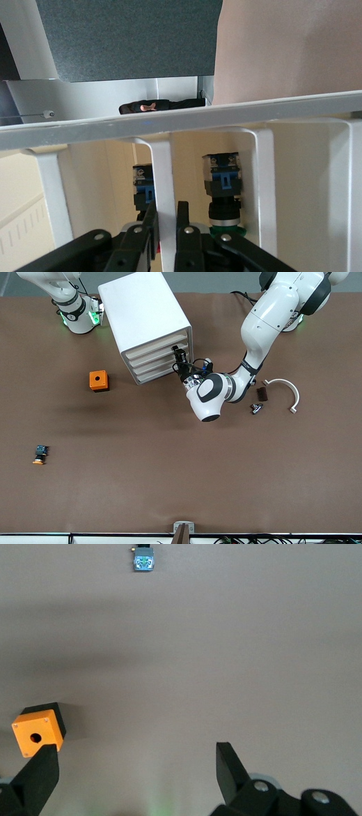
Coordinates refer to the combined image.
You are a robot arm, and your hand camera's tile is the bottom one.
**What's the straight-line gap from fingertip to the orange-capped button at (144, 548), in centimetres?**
37.8 cm

